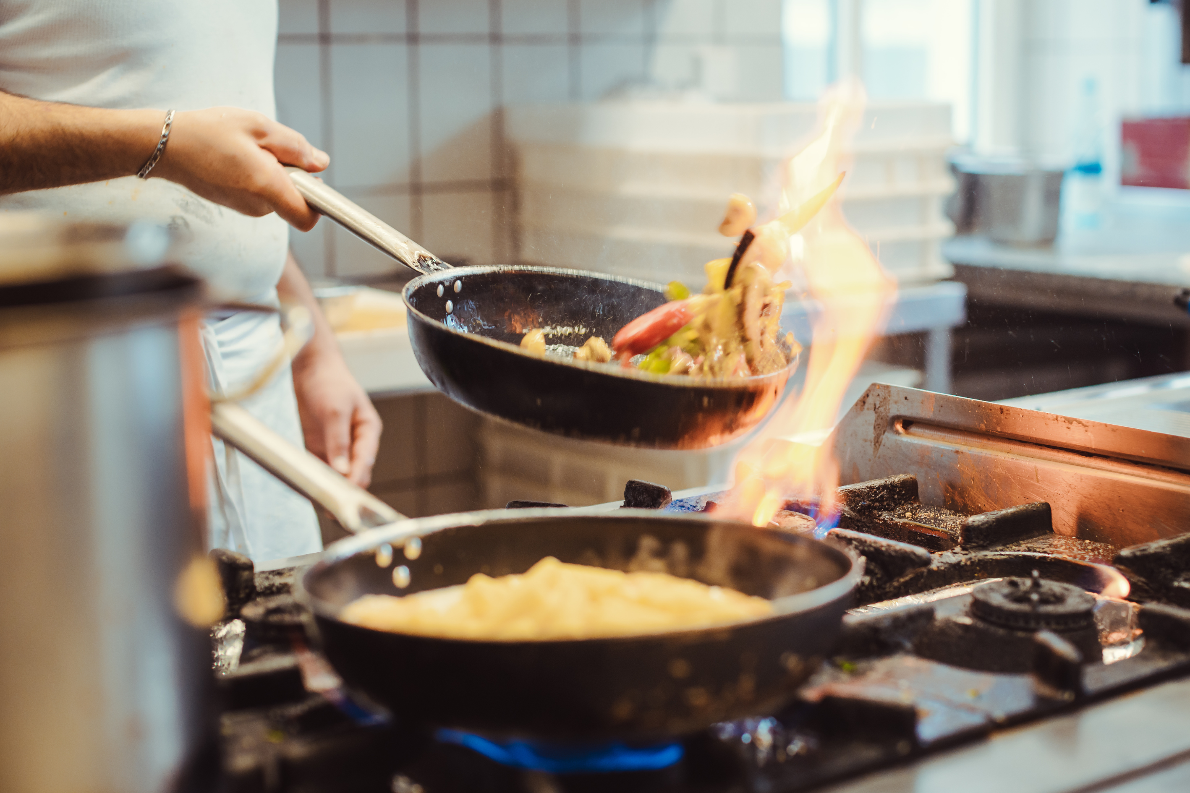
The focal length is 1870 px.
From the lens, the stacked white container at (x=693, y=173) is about 2.12m away.
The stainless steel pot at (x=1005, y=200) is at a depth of 2.69m.
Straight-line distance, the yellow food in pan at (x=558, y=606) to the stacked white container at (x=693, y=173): 1.16m.
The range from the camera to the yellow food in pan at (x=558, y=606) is 1.03m.
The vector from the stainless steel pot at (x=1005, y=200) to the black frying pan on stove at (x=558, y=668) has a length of 1.86m.
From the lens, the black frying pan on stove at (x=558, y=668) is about 0.99m away.
